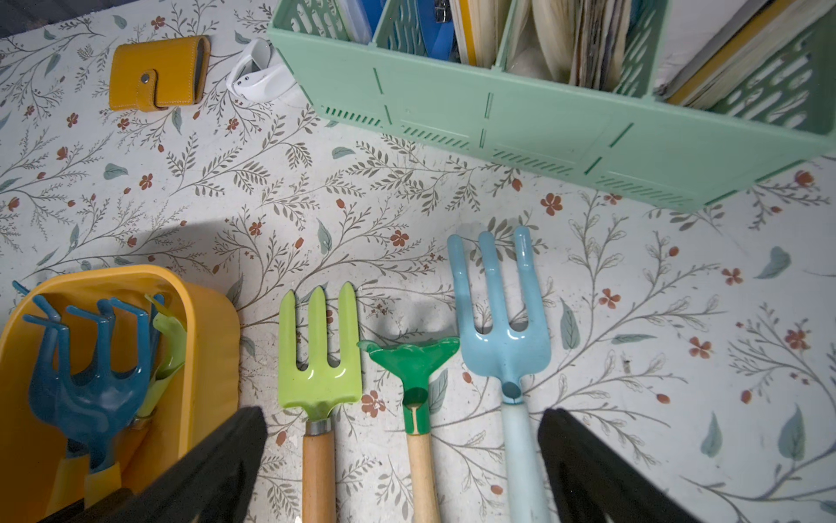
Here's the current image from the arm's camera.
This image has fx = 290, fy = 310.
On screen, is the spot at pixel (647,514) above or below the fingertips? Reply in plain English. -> In the picture, the spot at pixel (647,514) is below the fingertips.
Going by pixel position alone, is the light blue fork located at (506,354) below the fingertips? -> No.
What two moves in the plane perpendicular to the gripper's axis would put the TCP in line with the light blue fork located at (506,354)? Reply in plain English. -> You'd move 0.074 metres right and 0.071 metres down.
